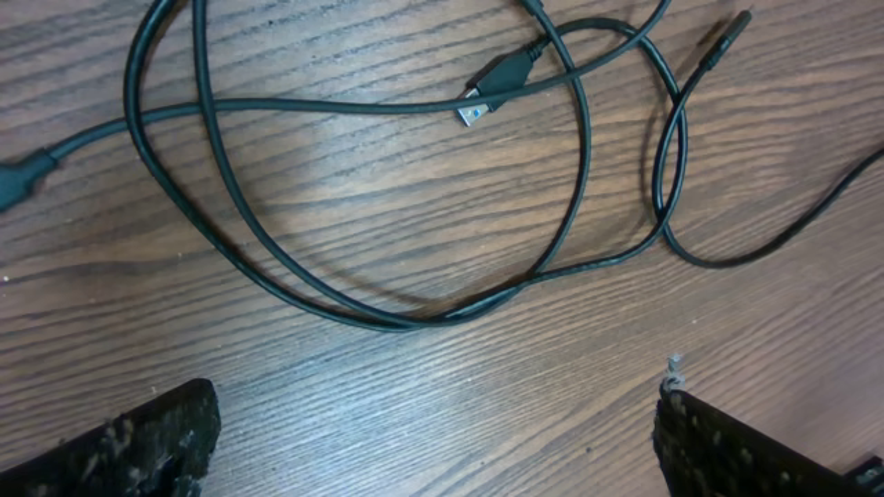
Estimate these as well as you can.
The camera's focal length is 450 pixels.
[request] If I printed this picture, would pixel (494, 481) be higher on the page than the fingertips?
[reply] no
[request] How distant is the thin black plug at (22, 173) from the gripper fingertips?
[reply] 16.5 cm
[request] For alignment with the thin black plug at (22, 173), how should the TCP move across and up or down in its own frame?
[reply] 14.3 cm left, then 2.9 cm up
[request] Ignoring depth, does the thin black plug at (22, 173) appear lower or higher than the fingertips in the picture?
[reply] higher
